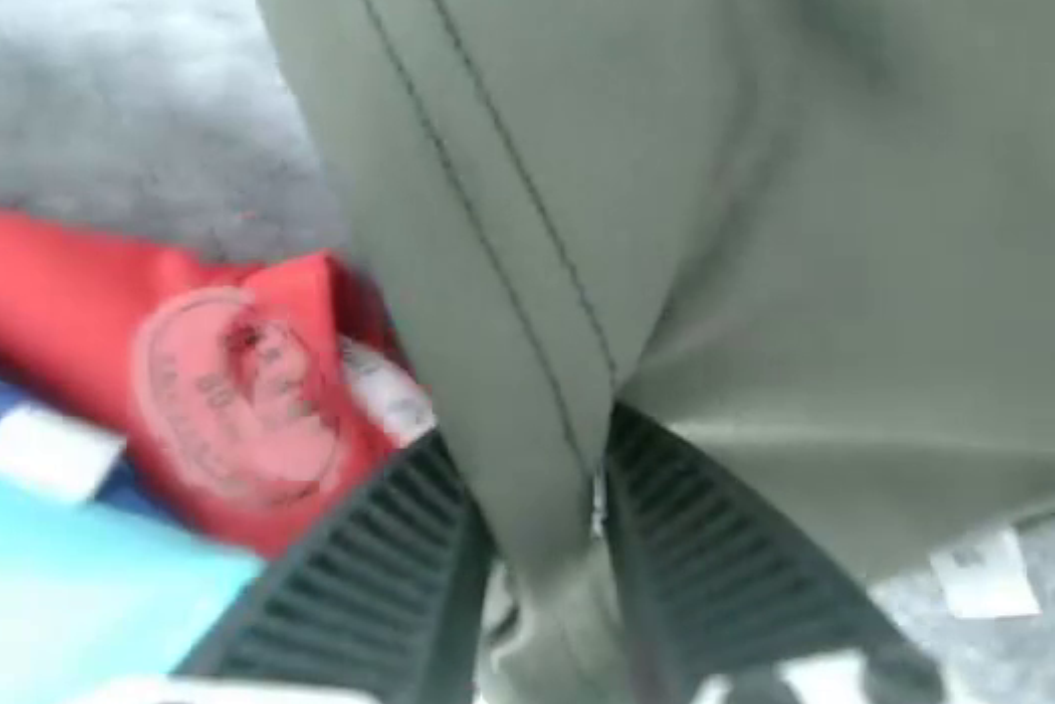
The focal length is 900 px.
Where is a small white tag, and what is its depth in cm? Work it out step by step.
Position in the image: (981, 572)
Edge pixels: (944, 597), (1026, 570)
Apparent size = √((1026 - 944)² + (597 - 570)²) = 86 px
Actual size ≈ 1.7 cm
Depth = focal length · actual size / apparent size = 900 · 1.7 / 86 = 17.8 cm
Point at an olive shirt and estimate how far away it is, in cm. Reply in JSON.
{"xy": [798, 113], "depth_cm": 16.4}
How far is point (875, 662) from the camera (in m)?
0.085
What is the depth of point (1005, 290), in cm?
17.0
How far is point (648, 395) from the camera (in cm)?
16.8
